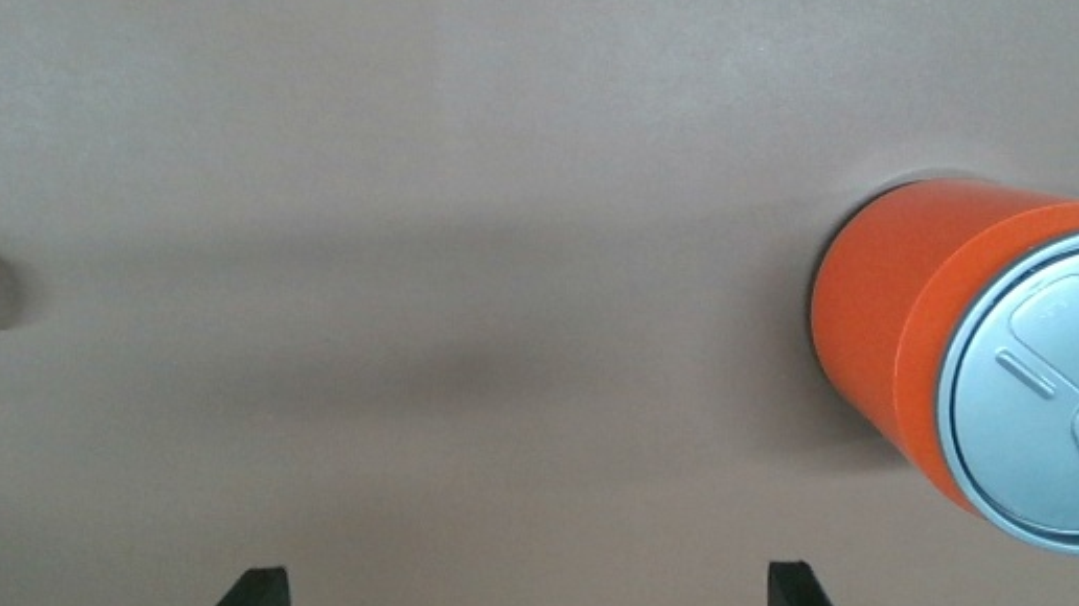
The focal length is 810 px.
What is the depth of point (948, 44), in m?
0.544
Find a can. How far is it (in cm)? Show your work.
Position in the image: (1046, 345)
Edge pixels: (1004, 530), (1063, 196)
Size in the image = sqrt((1063 - 1004)^2 + (530 - 196)^2) = 339 px
Physical size: about 16.8 cm
Depth = focal length * physical size / size in the image = 810 * 16.8 / 339 = 40.1 cm
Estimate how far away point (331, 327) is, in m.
0.587
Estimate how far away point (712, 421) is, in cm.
59.9
